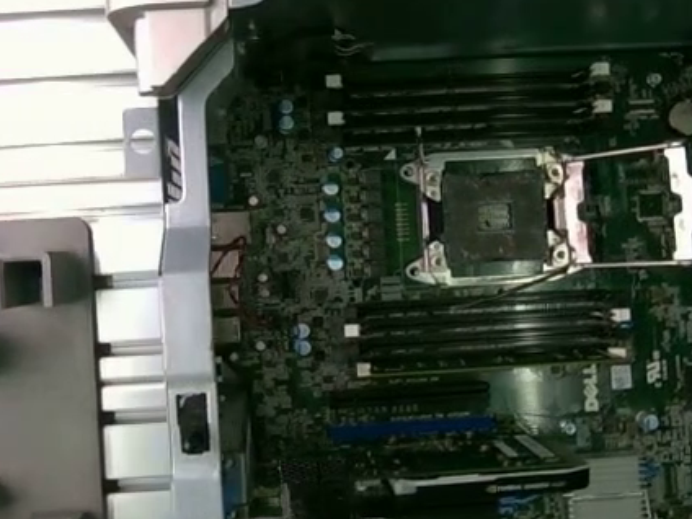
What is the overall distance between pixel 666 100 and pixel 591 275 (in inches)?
4.35

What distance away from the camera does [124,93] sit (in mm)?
368

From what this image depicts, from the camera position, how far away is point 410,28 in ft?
1.020

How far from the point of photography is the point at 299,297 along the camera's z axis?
0.362m

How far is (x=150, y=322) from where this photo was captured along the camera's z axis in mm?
372

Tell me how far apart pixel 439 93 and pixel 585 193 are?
100 mm

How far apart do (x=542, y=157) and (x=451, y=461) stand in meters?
0.175

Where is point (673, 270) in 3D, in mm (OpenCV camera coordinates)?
(186, 6, 391)

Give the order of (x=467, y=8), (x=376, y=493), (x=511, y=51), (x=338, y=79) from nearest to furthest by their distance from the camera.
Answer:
(x=467, y=8), (x=376, y=493), (x=338, y=79), (x=511, y=51)

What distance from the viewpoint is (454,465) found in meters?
0.313

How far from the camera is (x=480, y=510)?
14.68 inches

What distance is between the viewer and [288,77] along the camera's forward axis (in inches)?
14.13

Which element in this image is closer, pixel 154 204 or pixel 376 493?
pixel 376 493

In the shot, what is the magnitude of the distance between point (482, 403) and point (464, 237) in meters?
0.094

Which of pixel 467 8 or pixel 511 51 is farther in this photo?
pixel 511 51

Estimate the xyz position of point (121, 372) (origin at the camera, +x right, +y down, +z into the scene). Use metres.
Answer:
(-0.131, 0.066, 0.369)

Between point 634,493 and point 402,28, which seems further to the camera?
point 634,493

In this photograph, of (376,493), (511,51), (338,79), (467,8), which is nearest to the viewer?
(467,8)

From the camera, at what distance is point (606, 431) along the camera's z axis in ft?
1.272

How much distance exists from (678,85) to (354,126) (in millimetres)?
190

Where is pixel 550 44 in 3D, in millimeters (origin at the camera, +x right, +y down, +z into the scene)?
(112, -118, 364)

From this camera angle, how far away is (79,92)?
36.5 centimetres

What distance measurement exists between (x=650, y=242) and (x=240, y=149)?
0.240 meters
